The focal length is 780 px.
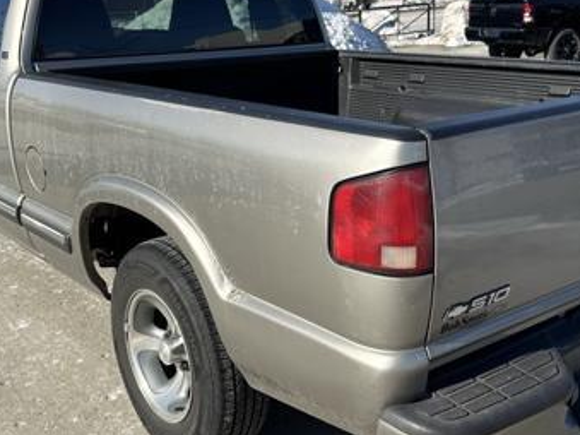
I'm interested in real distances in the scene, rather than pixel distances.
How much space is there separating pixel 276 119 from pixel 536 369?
101cm

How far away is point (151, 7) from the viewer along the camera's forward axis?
3.95m

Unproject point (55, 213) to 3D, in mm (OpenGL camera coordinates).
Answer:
(-996, 19, -3373)

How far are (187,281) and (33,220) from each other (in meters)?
1.27

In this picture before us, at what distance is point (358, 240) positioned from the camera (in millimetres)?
1966

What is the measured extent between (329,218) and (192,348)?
0.86 meters

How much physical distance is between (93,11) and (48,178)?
90 cm

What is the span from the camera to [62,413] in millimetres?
3291

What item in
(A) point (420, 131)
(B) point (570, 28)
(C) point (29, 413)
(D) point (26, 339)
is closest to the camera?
(A) point (420, 131)

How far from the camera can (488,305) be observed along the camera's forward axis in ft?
6.97

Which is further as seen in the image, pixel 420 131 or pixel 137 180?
pixel 137 180

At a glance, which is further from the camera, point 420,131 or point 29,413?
point 29,413

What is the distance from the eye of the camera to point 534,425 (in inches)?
81.3

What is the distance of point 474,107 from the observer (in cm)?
359

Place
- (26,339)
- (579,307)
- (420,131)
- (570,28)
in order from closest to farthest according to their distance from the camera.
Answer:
(420,131) < (579,307) < (26,339) < (570,28)

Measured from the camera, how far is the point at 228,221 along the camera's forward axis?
233 centimetres

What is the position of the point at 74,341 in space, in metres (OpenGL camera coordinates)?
(-1.06, -0.61, -3.93)

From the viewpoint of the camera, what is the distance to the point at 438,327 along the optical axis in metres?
2.04

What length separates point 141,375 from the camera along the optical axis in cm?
305

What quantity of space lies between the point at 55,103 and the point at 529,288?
6.53ft

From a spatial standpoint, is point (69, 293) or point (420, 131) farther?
point (69, 293)

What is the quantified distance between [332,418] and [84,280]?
5.03 feet

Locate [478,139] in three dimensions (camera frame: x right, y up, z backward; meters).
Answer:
(0.48, 0.20, -1.98)
